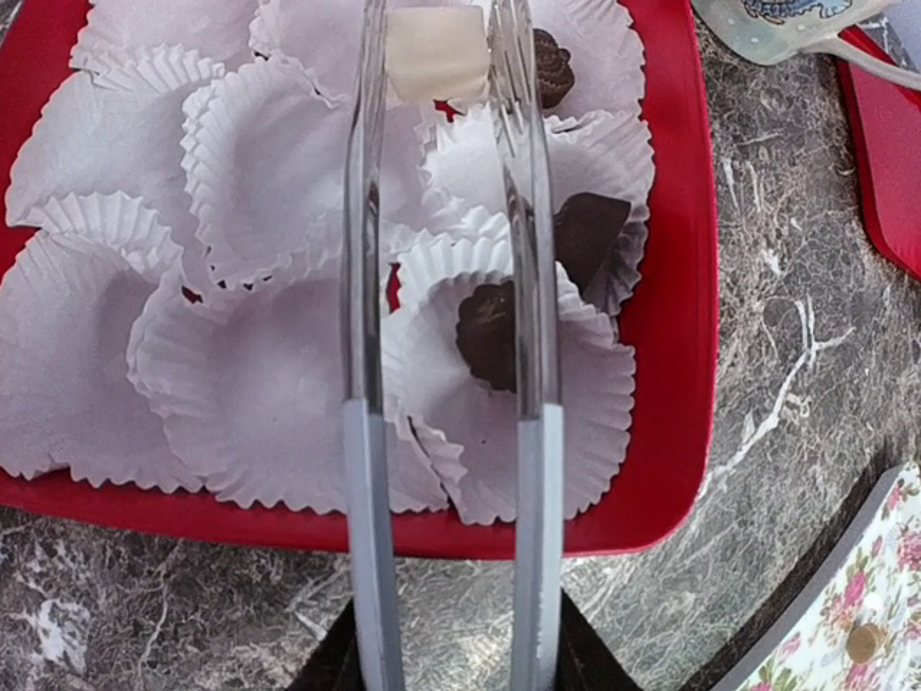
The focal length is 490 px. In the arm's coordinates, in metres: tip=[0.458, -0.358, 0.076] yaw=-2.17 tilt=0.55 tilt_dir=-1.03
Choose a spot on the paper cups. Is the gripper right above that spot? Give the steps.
Paper cups: at (245, 187)
Spot straight below the gripper: (414, 536)
Offset right in the image: about -0.048 m
Offset up in the image: about 0.097 m
Image right, in the arm's axes = (cos(yaw), sin(yaw)) = (cos(-2.17), sin(-2.17)) = (-0.564, -0.826)
Image up, in the arm's axes = (-sin(yaw), cos(yaw)) = (0.826, -0.564)
Move = offset right * image right + offset up * image up = -0.048 * (-0.564, -0.826) + 0.097 * (0.826, -0.564) = (0.107, -0.015) m
Target = tip + move = (0.458, -0.358) + (0.107, -0.015) = (0.565, -0.373) m
Distance to move = sqrt(0.107^2 + (-0.015)^2) = 0.108 m
Lined up (within 0.02 m)? 0.108 >= 0.02, so no
